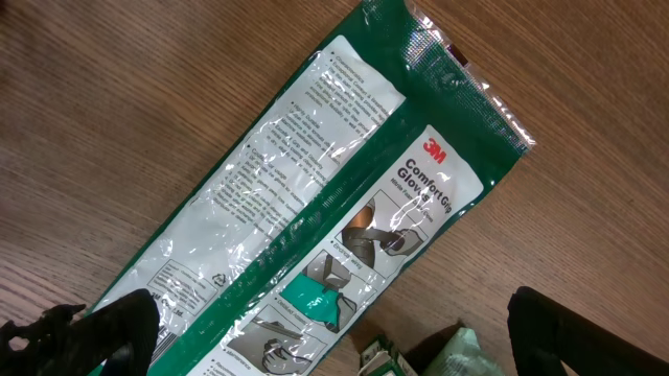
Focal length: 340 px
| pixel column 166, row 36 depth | 7 inches. |
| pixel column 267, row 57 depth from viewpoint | 8 inches. |
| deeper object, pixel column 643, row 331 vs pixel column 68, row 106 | Pixel column 643, row 331. |
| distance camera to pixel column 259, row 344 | 8 inches. |
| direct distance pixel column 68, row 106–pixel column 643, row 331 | 17 inches. |
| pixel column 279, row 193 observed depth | 8 inches. |
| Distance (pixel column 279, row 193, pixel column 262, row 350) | 4 inches. |
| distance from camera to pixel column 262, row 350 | 8 inches. |
